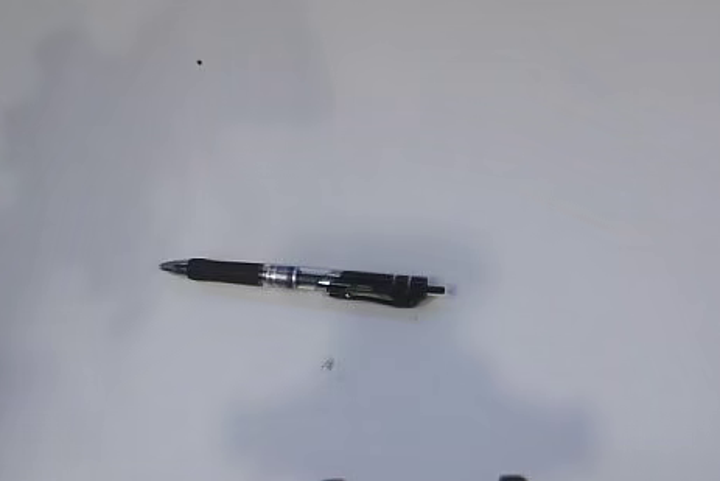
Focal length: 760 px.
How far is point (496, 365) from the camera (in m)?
0.366
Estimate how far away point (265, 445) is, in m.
0.370
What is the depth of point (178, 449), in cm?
37.6
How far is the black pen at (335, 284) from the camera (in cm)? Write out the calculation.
Physical size ≈ 14.3 cm
Edges: (163, 269), (439, 294)
Size in the image = sqrt((439 - 163)^2 + (294 - 269)^2) = 277 px
Depth = focal length * physical size / size in the image = 760 * 14.3 / 277 = 39.2 cm
